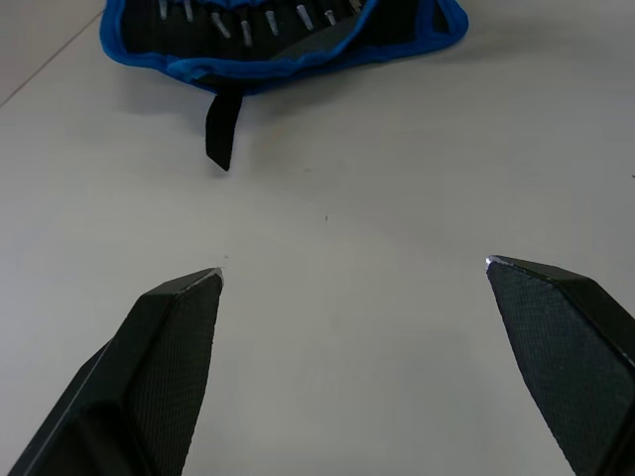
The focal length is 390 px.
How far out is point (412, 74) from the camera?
22.3 centimetres

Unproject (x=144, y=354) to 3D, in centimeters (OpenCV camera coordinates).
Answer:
(-2.8, 1.8, 6.1)

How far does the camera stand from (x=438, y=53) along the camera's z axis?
0.232 m

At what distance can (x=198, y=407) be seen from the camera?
0.273ft

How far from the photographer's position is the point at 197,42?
0.230 m

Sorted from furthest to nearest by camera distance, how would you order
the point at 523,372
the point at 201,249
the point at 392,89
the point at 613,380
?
the point at 392,89
the point at 201,249
the point at 523,372
the point at 613,380

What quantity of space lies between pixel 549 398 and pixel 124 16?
268 millimetres

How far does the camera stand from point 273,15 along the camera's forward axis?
0.815 ft

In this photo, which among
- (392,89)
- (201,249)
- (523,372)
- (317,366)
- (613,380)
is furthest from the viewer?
(392,89)

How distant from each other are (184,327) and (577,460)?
0.245 ft

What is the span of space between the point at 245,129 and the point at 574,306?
0.582 ft

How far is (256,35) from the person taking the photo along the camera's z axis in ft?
0.789

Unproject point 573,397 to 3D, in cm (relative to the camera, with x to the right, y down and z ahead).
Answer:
(4.5, 2.8, 6.8)

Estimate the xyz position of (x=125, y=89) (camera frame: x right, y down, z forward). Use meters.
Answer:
(-0.119, -0.092, 0.240)

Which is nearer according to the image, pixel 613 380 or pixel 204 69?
pixel 613 380

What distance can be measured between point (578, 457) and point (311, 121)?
0.179 m

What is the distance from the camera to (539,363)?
0.079 m

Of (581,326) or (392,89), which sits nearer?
(581,326)

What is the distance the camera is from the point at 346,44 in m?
0.220

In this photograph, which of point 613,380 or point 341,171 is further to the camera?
point 341,171

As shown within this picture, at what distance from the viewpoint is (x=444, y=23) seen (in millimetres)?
239
